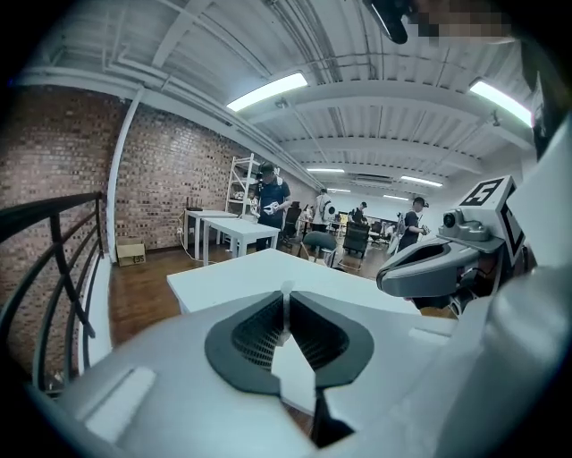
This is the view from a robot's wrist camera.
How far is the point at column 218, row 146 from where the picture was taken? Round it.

Approximately 2.4 m

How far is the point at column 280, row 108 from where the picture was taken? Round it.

Approximately 1.9 m

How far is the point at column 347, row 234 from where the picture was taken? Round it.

Approximately 2.9 m

